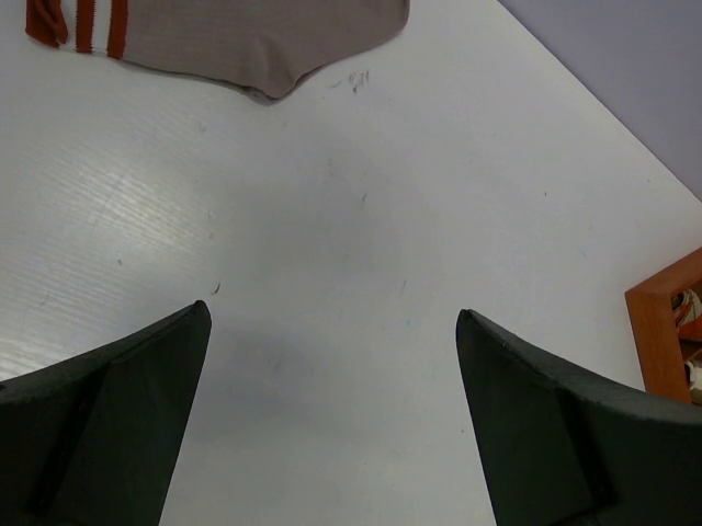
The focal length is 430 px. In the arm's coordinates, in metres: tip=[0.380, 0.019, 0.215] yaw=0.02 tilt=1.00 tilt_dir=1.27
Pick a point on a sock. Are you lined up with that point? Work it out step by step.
Sock: pixel (259, 44)
Going straight down, the gripper lands at: (228, 297)
Error right in the picture: about 0.014 m
Error up in the picture: about 0.196 m
Picture right, in the arm's axes = (cos(yaw), sin(yaw)) = (cos(0.02), sin(0.02)) = (1.000, 0.020)
Picture up, in the arm's axes = (-sin(yaw), cos(yaw)) = (-0.020, 1.000)
Move = error right * picture right + error up * picture up = 0.014 * (1.000, 0.020) + 0.196 * (-0.020, 1.000) = (0.010, 0.196) m
Goal = tip + move = (0.380, 0.019) + (0.010, 0.196) = (0.390, 0.215) m
Length of the move = sqrt(0.010^2 + 0.196^2) = 0.196 m
Lined up (within 0.02 m)? 0.196 >= 0.02, so no
